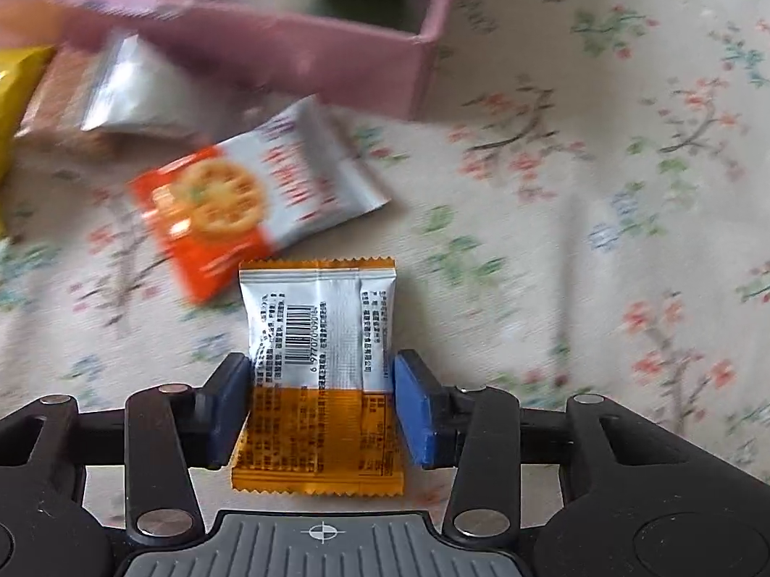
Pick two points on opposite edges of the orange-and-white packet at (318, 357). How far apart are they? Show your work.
Actual size ≈ 6.2 cm
Edges: (318, 260), (318, 495)
Apparent size = 495 - 260 = 235 px
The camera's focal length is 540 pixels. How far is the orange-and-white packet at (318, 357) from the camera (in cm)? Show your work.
Depth = focal length × actual size / apparent size = 540 × 6.2 / 235 = 14.2 cm
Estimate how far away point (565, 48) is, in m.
0.210
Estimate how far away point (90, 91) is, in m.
0.180
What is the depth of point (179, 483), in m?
0.066
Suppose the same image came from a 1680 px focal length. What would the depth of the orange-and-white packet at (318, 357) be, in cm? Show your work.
Depth = focal length × actual size / apparent size = 1680 × 6.2 / 235 = 44.3 cm
